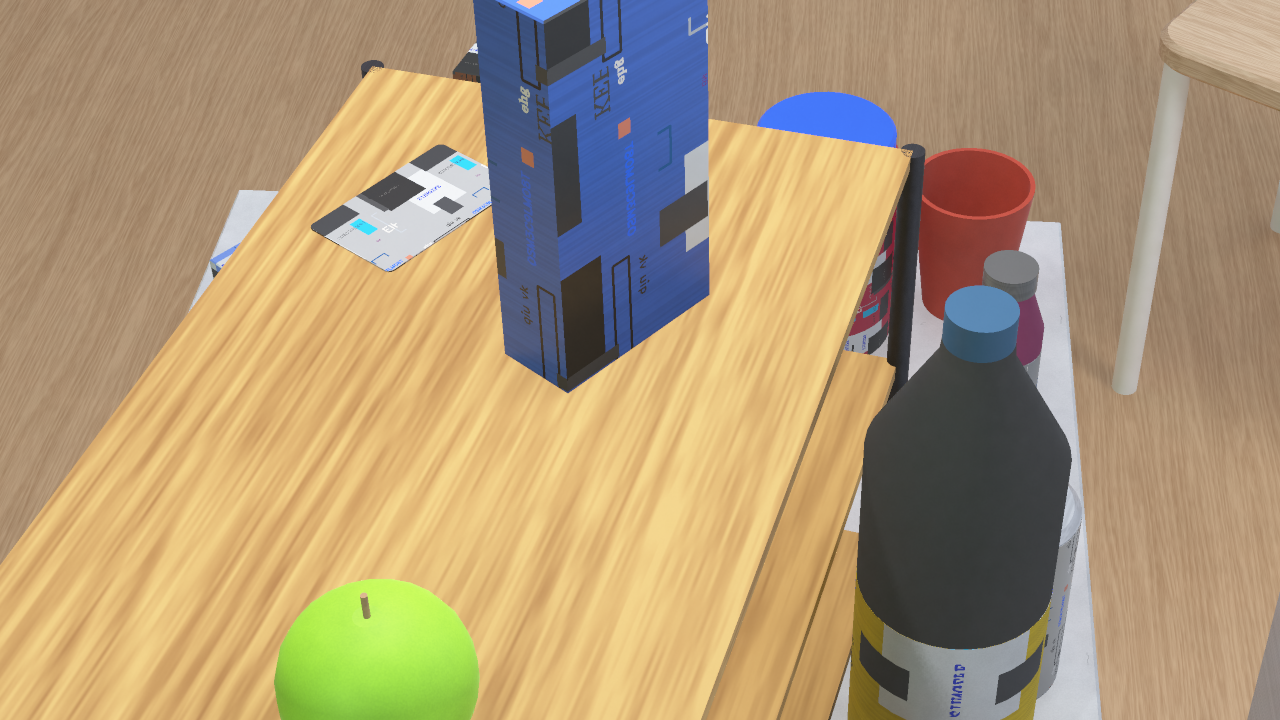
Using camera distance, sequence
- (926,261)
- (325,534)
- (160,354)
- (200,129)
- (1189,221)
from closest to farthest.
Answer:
(325,534), (160,354), (926,261), (1189,221), (200,129)

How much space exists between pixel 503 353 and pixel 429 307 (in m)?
0.047

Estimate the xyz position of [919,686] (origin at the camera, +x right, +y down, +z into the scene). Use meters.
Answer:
(0.125, 0.146, 0.929)

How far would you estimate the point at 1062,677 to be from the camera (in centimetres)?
109.4

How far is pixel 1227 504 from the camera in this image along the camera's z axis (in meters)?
2.214

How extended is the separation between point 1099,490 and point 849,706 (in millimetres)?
1299

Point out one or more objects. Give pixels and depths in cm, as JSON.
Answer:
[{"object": "cup", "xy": [963, 237], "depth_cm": 125.8}, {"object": "card", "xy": [410, 208], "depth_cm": 96.6}]

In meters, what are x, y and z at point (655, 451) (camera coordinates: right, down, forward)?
(0.006, 0.037, 0.838)

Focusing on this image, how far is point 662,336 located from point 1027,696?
242 mm

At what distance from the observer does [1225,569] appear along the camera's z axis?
2143 mm

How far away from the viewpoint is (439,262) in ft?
3.070

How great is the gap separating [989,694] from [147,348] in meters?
1.702

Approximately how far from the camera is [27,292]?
2542 millimetres

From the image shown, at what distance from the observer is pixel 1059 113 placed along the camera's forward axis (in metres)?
2.774

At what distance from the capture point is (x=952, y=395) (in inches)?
33.38

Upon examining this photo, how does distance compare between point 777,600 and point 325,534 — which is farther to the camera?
point 777,600

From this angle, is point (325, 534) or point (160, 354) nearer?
point (325, 534)

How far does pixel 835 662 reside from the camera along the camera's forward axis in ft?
3.595
